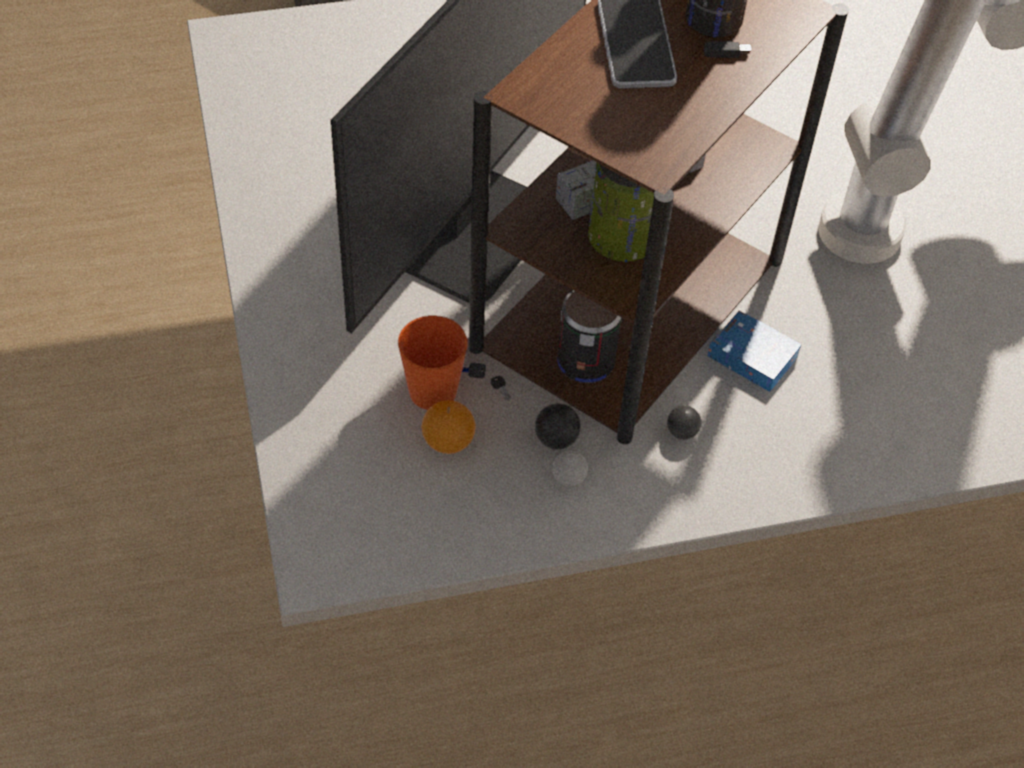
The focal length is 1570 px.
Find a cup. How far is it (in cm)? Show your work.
Location: (432, 351)
Edges: (426, 315), (446, 399)
Size in pixels = √((446 − 426)² + (399 − 315)²) = 86 px
Real size ≈ 10.6 cm
Distance from the camera = focal length × real size / size in pixels = 1570 × 10.6 / 86 = 193.5 cm
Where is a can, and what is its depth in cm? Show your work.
Location: (587, 339)
Edges: (559, 334), (617, 342)
Size in pixels = √((617 − 559)² + (342 − 334)²) = 59 px
Real size ≈ 7.3 cm
Distance from the camera = focal length × real size / size in pixels = 1570 × 7.3 / 59 = 194.3 cm
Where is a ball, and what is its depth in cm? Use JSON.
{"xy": [570, 468], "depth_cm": 186.9}
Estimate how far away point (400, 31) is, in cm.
238.4
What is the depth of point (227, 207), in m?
2.154
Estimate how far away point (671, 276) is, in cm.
181.6
